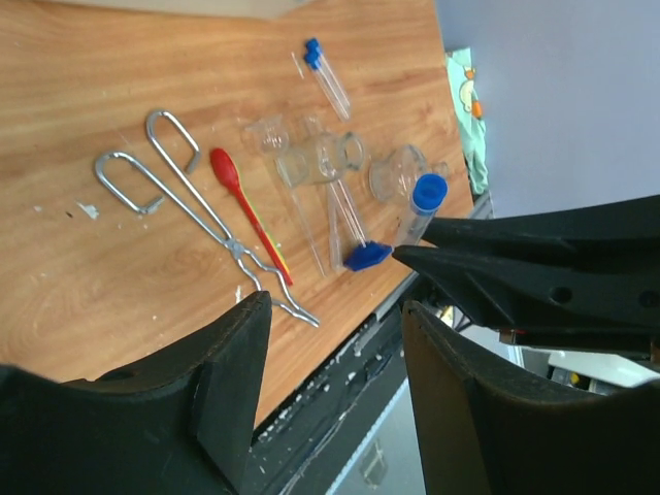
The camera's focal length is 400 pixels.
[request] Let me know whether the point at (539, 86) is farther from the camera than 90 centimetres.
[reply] No
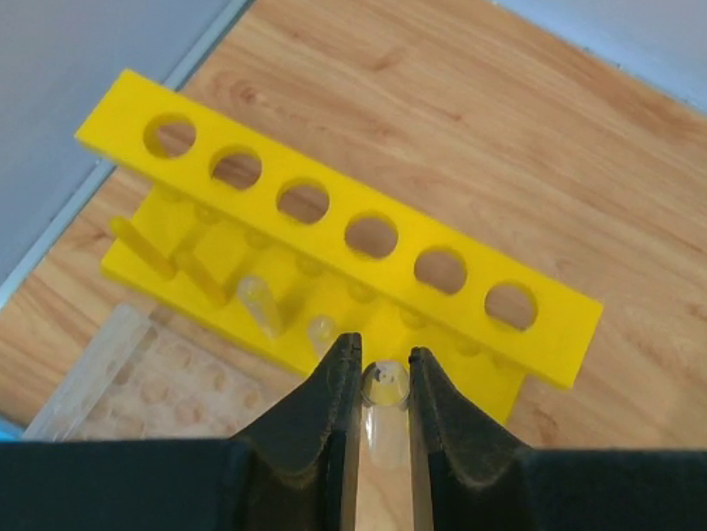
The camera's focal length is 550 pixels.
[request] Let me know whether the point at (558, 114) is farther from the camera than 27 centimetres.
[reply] Yes
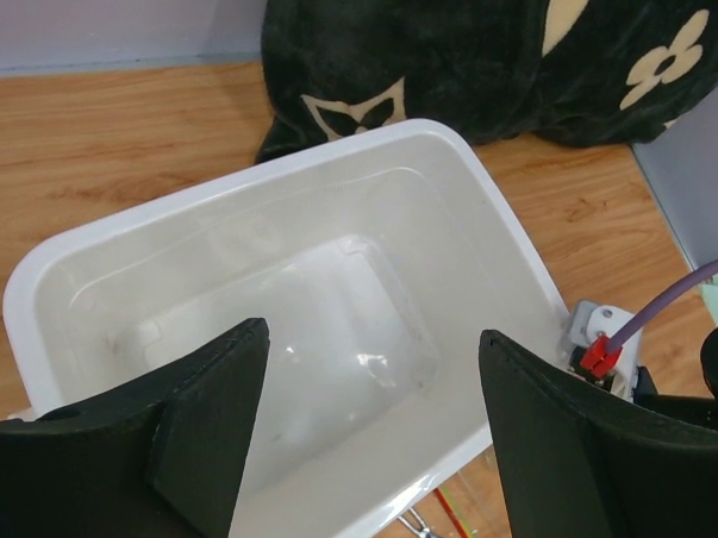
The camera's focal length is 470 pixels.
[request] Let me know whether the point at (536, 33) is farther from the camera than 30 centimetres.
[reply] Yes
